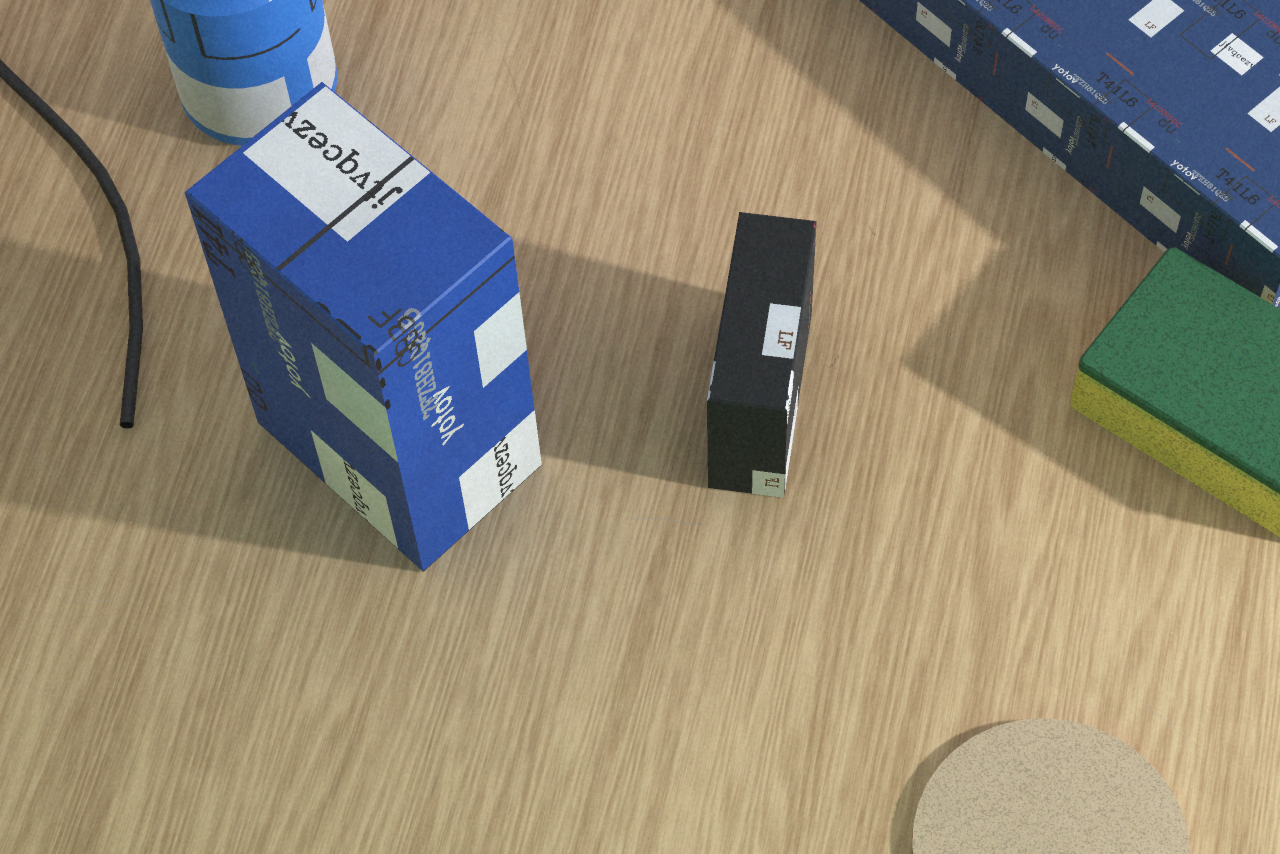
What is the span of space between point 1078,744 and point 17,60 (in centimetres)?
52.1

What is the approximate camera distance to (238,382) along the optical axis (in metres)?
1.025

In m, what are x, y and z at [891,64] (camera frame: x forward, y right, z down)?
(1.090, 0.104, -0.150)

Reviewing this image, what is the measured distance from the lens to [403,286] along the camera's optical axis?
0.856 m

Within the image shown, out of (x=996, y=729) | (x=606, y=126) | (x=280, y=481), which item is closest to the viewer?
(x=996, y=729)

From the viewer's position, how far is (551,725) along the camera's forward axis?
952mm

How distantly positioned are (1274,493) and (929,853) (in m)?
0.184

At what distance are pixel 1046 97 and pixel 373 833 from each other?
38.7cm

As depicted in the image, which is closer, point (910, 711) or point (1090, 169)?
point (910, 711)

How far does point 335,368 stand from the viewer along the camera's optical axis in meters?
0.886

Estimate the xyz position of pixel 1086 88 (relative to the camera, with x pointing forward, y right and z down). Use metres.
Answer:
(1.018, 0.172, -0.131)

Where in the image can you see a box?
(760, 354)

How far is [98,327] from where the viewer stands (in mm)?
1039

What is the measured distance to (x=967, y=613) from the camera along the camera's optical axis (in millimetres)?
968

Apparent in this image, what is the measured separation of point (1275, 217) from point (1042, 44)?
0.115 metres

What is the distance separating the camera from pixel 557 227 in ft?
3.464

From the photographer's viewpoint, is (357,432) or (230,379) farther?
(230,379)

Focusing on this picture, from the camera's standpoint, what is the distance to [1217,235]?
3.289 ft
